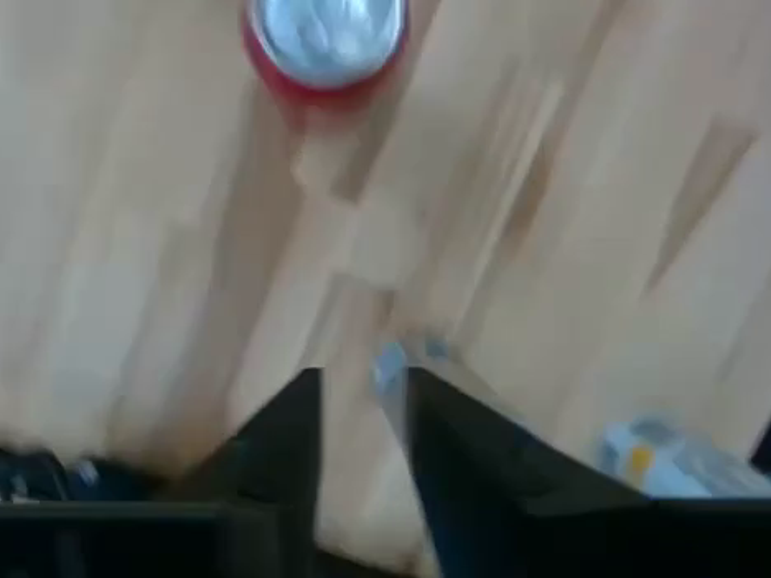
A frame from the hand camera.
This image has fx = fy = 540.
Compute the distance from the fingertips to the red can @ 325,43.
About 13.6 cm.

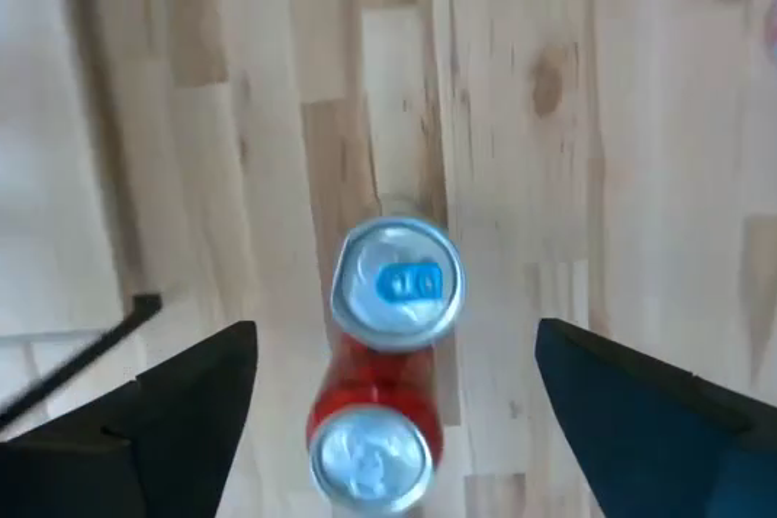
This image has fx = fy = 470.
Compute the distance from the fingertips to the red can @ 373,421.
About 10.5 cm.

